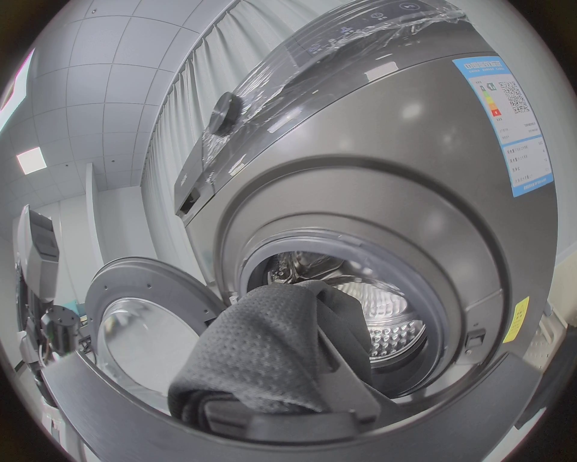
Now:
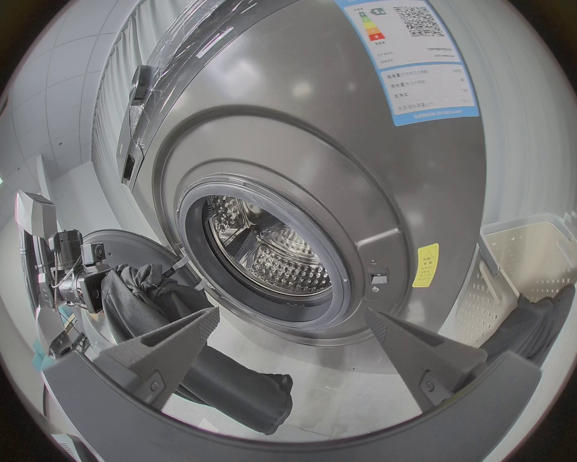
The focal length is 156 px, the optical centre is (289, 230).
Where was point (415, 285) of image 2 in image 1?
[505, 341]
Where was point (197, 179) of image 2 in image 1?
[286, 230]
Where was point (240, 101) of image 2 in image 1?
[373, 153]
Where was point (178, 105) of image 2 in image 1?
[281, 144]
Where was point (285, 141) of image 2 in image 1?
[418, 203]
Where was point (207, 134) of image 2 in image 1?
[314, 183]
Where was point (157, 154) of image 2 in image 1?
[235, 194]
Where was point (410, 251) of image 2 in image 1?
[509, 308]
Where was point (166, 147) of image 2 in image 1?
[250, 188]
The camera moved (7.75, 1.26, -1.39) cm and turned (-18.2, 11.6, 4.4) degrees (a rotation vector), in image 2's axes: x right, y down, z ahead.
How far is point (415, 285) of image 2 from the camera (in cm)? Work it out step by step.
In image 1: (505, 341)
Lens distortion: too large to triangulate
Depth by eye ≈ 13.0 cm
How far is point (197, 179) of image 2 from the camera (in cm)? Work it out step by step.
In image 1: (286, 230)
Lens distortion: too large to triangulate
Depth by eye ≈ 18.0 cm
